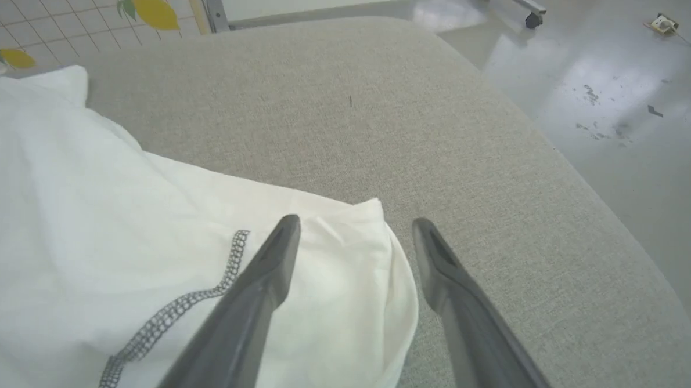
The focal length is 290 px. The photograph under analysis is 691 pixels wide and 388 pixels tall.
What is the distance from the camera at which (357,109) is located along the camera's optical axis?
0.912 feet

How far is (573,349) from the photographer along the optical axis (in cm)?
16.7

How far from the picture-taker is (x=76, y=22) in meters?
0.62

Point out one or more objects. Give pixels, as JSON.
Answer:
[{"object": "shiny grey floor", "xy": [612, 78]}]

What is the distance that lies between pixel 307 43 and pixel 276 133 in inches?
6.62

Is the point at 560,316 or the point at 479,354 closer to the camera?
the point at 479,354

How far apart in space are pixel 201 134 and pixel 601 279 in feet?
1.06

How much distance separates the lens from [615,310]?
0.596ft

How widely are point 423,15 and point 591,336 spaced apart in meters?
1.35

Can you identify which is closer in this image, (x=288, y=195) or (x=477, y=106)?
(x=288, y=195)

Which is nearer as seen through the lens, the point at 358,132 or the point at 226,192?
the point at 226,192

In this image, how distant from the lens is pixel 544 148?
268 millimetres

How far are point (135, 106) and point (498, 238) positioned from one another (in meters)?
0.33

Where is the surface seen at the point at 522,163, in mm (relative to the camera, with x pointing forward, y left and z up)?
(253, -158, 27)

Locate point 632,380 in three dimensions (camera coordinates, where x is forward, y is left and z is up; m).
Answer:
(0.158, -0.170, -0.111)

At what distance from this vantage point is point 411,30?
394mm

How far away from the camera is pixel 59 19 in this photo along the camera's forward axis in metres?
0.60

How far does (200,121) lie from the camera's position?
25.2 centimetres
